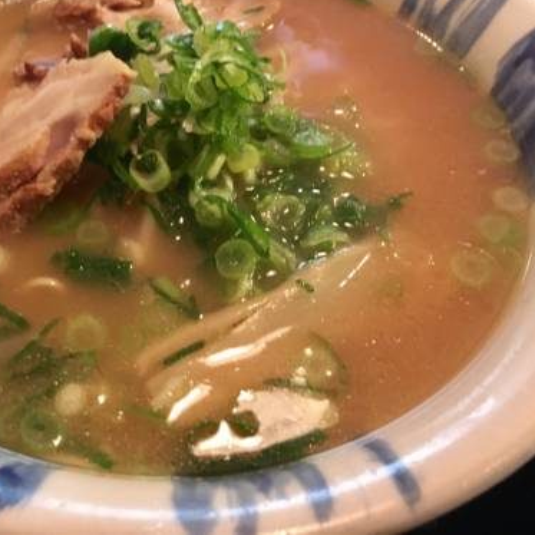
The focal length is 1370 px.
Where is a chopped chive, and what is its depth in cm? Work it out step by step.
Location: (93, 267)
Edge pixels: (52, 258), (131, 276)
Size in pixels = √((131 - 52)² + (276 - 258)²) = 81 px
True size ≈ 1.9 cm
Distance from the camera = focal length × true size / size in pixels = 1370 × 1.9 / 81 = 32.1 cm
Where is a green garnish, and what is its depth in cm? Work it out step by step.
Location: (231, 157)
Edge pixels: (108, 33), (326, 251)
Size in pixels = √((326 - 108)² + (251 - 33)²) = 308 px
True size ≈ 7.6 cm
Distance from the camera = focal length × true size / size in pixels = 1370 × 7.6 / 308 = 33.8 cm
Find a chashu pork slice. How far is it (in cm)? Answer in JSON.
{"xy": [23, 151], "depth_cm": 33.4}
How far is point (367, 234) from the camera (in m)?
0.33
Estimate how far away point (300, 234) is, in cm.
33.3
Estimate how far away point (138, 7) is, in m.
0.40
